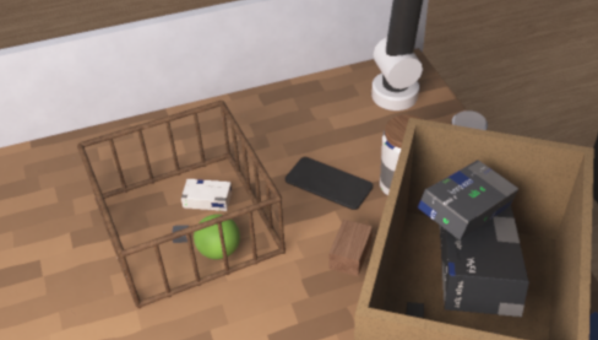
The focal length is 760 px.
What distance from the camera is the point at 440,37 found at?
2.86 meters

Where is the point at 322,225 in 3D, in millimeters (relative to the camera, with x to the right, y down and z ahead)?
(44, 101, 1383)

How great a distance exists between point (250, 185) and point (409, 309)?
15.76 inches

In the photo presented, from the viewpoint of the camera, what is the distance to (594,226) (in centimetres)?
217.9

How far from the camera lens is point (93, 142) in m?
1.35

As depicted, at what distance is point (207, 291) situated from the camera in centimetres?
128.8

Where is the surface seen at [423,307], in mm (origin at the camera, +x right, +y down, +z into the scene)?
(201, 222, 1212)

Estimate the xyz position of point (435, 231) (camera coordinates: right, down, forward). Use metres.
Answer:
(0.248, 0.111, 1.359)

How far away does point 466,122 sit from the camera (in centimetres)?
138.7

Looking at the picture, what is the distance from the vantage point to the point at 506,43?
9.247ft

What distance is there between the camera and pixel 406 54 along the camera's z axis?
1522mm

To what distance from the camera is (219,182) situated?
143.0 cm

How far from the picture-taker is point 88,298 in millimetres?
1287

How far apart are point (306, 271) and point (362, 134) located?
366 millimetres
